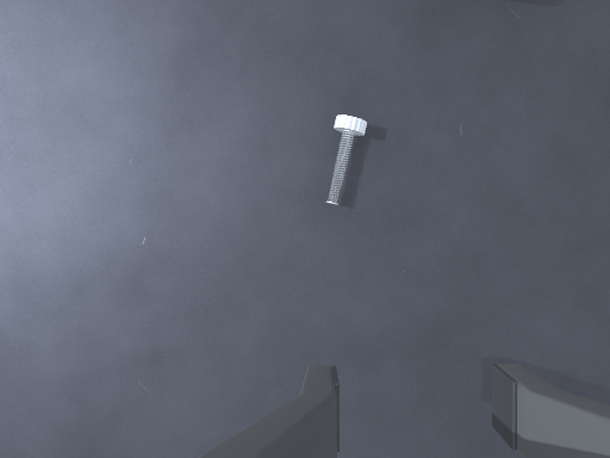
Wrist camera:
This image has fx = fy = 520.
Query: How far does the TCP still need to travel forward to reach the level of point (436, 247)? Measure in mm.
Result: Approximately 66 mm.
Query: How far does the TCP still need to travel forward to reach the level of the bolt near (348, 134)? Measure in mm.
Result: Approximately 60 mm.
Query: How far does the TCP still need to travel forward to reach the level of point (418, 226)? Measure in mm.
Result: Approximately 66 mm.
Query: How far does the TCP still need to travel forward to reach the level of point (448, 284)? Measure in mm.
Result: Approximately 66 mm.
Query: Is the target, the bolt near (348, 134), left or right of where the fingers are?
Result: Looks like left.
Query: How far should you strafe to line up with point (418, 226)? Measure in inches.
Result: Close to 0.6 in to the right.
